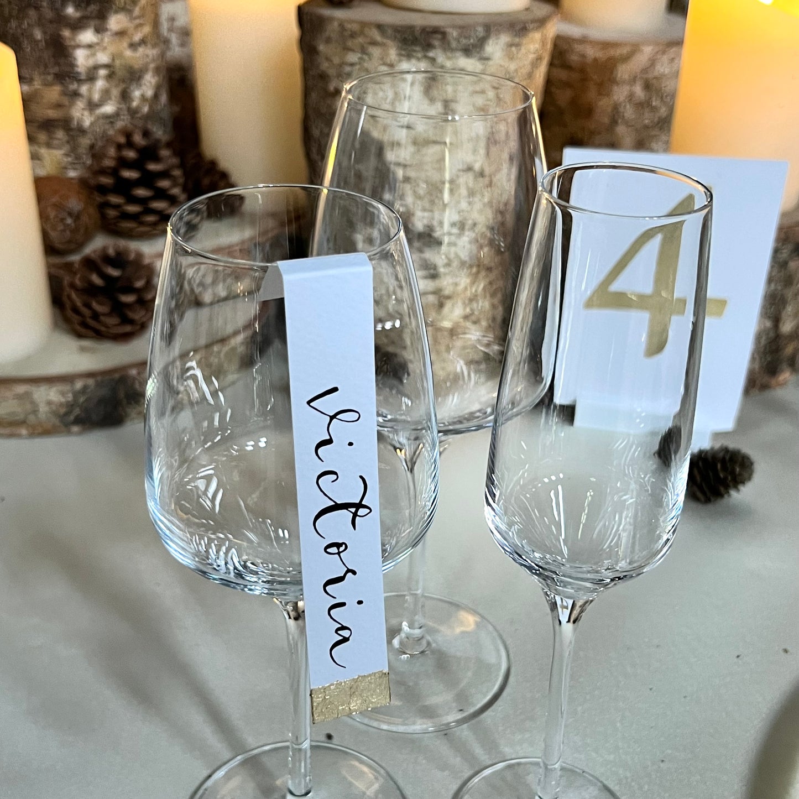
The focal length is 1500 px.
### From the calligraphy name tag at 335,480, how far is the pine cone at 136,182, in metres? Just the number.
0.30

### Width of the pine cone at 136,182 please. Give it in metres. Just the number.
0.04

### Looking at this picture, how long is the calligraphy name tag at 335,480, in metres? Just the number.
0.13

### distance from camera to the calligraphy name tag at 335,480, in metres? Just the number.
0.41

